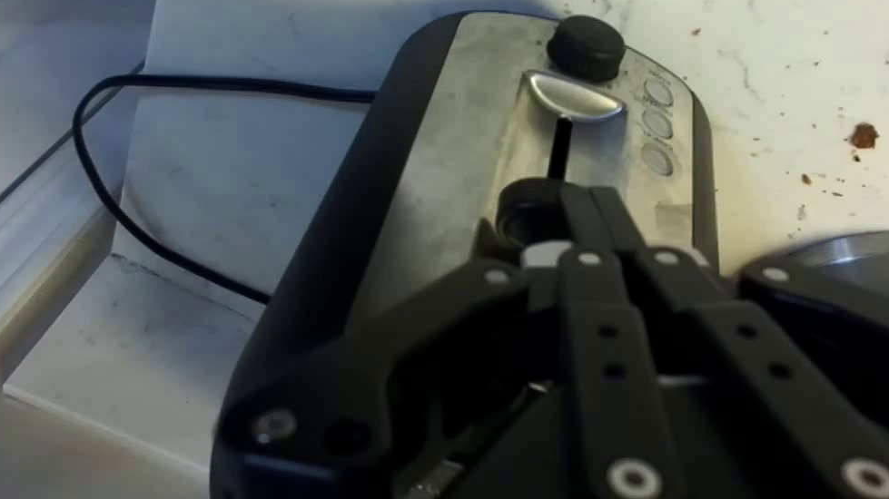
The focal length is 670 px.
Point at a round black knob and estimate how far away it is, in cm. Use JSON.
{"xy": [584, 48], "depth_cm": 24.3}
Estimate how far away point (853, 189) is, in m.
0.316
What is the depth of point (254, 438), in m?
0.084
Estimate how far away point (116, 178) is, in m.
0.514
